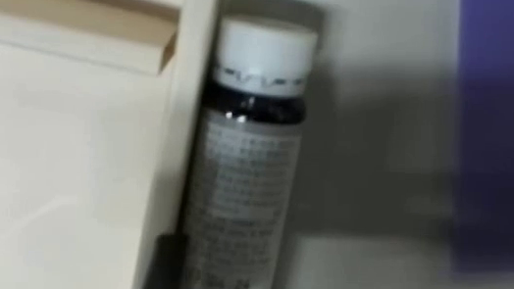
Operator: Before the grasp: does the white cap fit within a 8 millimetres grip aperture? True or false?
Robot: False.
